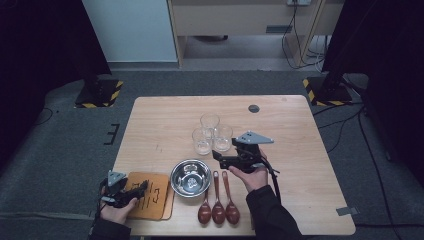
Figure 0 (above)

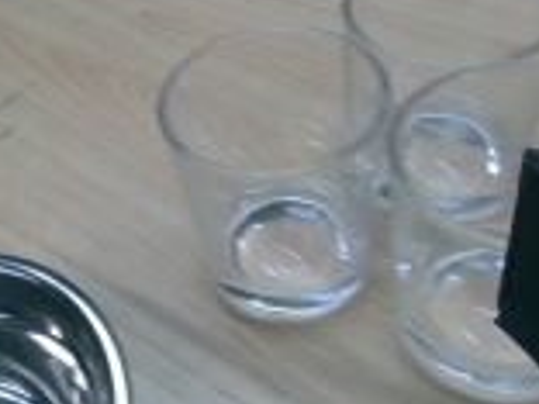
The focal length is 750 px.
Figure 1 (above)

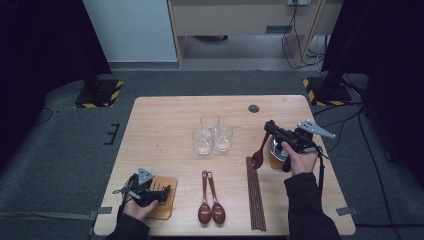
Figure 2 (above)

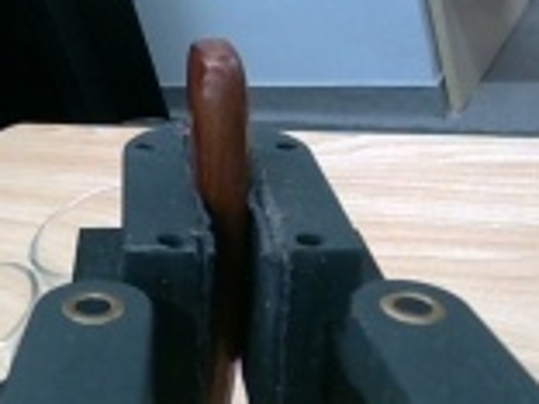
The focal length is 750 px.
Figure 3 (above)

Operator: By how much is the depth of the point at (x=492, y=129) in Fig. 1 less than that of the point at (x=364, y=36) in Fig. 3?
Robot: 141.2 cm
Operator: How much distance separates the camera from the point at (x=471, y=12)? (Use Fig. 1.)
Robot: around 29.0 cm
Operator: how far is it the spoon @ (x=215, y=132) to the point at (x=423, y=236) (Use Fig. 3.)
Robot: around 33.2 cm
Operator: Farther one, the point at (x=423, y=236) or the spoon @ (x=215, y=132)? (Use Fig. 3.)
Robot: the point at (x=423, y=236)
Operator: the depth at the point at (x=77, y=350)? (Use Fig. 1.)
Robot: around 23.8 cm
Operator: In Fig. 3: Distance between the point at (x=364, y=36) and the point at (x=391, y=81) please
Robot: around 12.0 cm
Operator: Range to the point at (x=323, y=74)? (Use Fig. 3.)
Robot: around 177.4 cm
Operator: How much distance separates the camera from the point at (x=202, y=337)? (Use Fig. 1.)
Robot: around 28.1 cm
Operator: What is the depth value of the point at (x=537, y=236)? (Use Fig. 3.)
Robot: around 39.0 cm
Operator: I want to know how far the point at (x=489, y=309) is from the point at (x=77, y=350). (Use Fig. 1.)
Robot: around 12.4 cm
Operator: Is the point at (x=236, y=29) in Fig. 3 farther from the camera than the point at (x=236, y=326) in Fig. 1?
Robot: yes
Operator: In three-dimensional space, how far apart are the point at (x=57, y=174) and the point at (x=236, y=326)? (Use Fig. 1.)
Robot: around 12.1 cm
